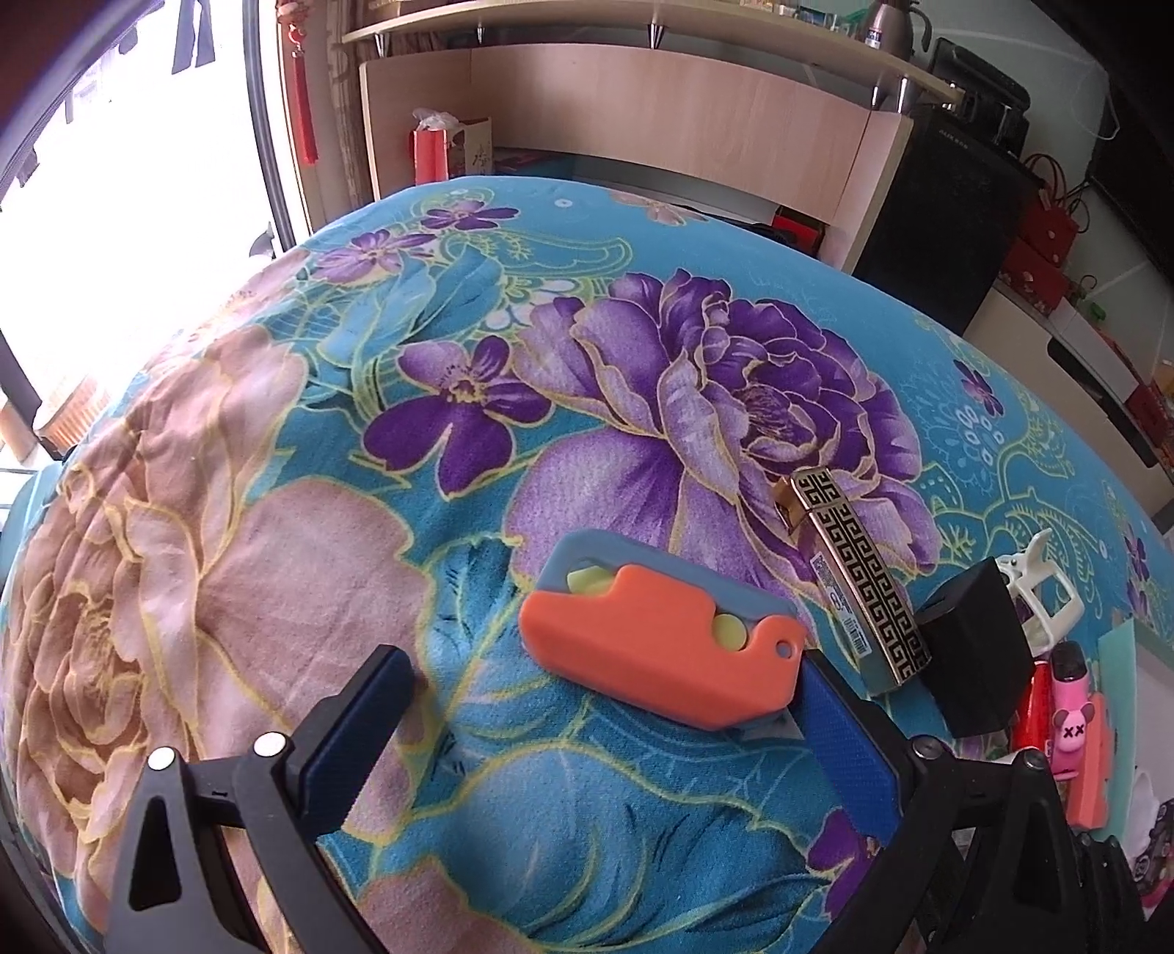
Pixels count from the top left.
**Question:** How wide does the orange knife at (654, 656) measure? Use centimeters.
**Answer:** 3.8 cm wide.

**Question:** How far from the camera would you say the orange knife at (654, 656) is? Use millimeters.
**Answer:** That's 95 mm.

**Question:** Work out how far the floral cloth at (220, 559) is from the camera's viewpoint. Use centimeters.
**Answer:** Around 11.2 cm.

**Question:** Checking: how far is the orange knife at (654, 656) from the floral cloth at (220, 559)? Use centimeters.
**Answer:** Around 14.1 cm, point to point.

